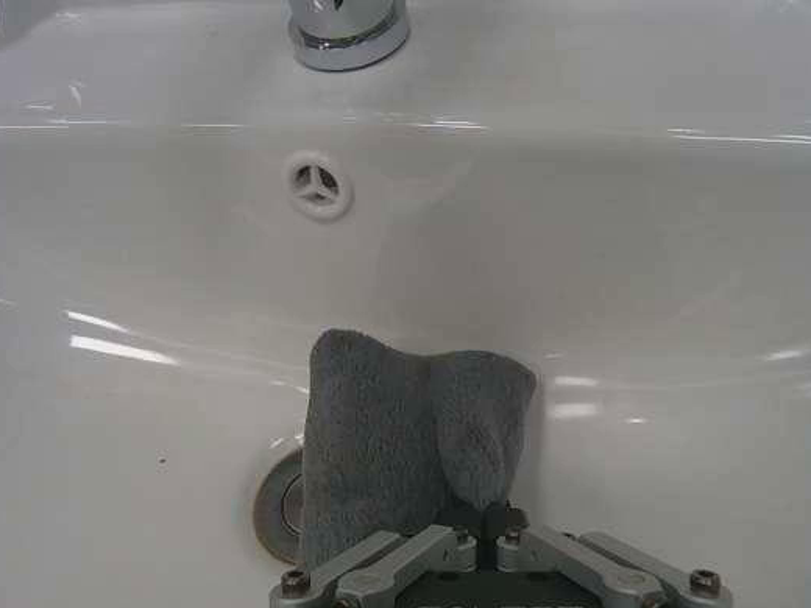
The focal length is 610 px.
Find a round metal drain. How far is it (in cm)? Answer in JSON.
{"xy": [318, 186], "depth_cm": 24.0}
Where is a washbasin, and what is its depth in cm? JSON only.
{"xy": [679, 203], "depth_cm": 20.7}
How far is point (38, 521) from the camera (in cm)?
27.7
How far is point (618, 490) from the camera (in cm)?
24.2
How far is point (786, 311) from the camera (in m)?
0.217
